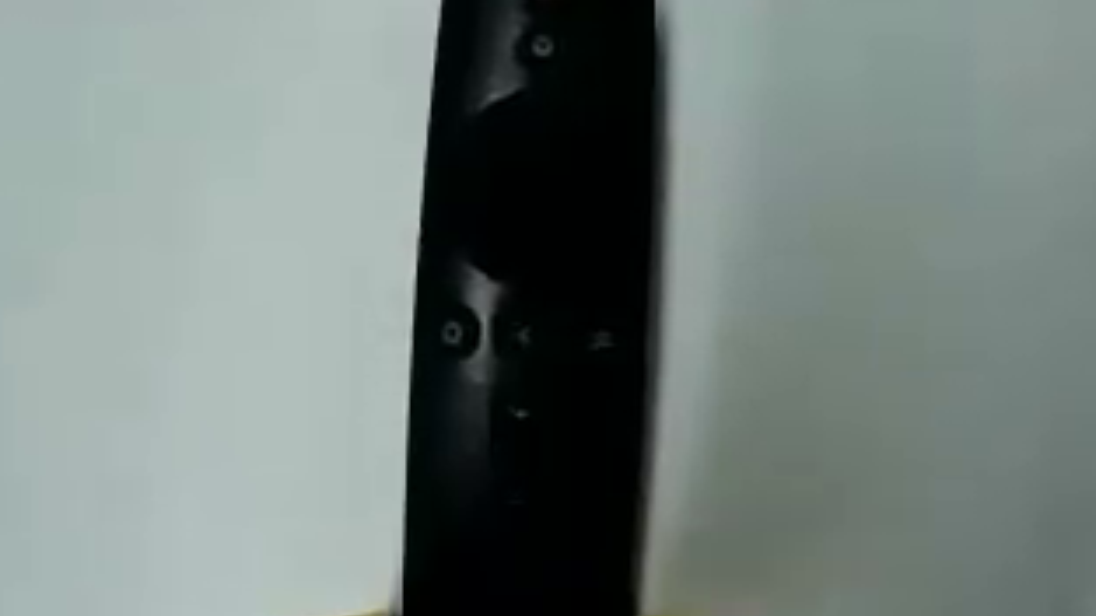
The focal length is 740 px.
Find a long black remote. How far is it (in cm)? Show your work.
Location: (537, 250)
Endpoints: (414, 367), (644, 384)
Apparent span = √((644 − 414)² + (384 − 367)²) = 231 px
True span ≈ 3.6 cm
Distance = focal length × true span ÷ apparent span = 740 × 3.6 ÷ 231 = 11.5 cm
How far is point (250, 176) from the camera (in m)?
0.135
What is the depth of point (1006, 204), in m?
0.126
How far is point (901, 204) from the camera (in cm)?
12.8
